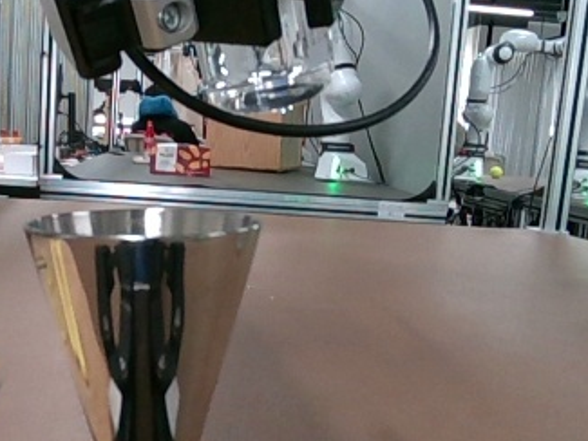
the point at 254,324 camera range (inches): 24.0
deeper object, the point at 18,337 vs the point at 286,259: point at 286,259
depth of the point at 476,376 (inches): 20.7
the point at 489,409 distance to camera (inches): 18.3
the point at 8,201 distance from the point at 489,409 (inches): 43.5
